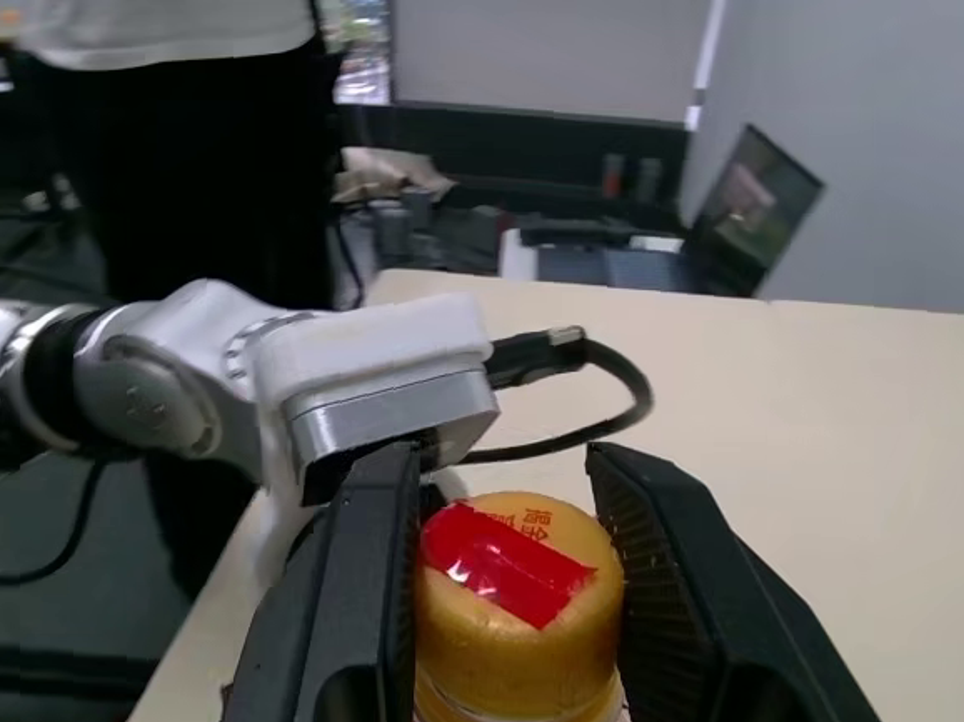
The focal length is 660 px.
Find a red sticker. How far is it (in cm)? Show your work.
Pixel: (506, 559)
Opposite edges: (424, 524), (569, 600)
Apparent size = √((569 - 424)² + (600 - 524)²) = 164 px
Physical size ≈ 2.1 cm
Depth = focal length · physical size / apparent size = 660 · 2.1 / 164 = 8.5 cm
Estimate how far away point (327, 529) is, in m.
0.076
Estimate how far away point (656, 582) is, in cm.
7.3
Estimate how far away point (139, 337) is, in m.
0.217
